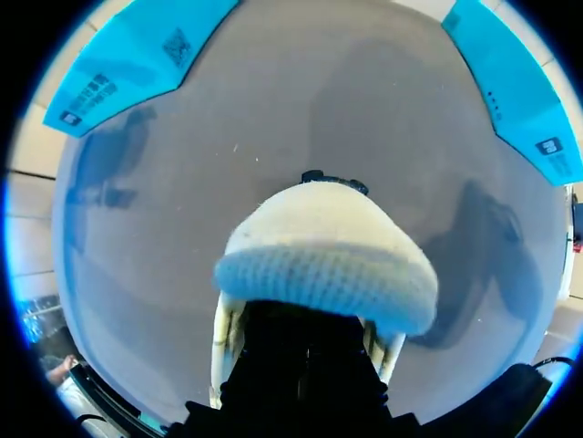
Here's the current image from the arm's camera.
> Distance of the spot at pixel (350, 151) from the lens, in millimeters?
141 mm
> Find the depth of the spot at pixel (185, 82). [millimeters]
144 mm
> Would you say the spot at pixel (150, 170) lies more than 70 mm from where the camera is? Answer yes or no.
yes
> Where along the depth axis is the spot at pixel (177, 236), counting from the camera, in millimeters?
142 mm
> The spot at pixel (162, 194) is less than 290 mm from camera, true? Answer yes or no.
yes
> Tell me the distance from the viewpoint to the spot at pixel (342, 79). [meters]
0.142 m
